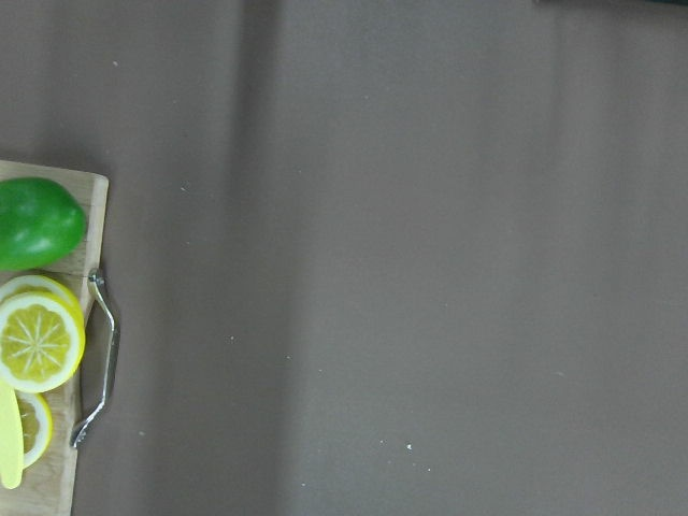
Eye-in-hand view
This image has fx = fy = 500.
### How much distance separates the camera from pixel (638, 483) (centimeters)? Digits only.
32.1

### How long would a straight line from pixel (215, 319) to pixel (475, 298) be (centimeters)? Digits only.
17.0

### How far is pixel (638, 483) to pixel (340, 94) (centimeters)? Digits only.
31.7

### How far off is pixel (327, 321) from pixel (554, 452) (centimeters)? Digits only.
17.0

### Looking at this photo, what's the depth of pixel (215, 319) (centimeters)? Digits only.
32.6

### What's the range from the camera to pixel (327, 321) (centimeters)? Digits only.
32.4

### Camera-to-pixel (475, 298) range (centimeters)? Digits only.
32.1

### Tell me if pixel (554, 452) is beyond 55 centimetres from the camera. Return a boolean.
False

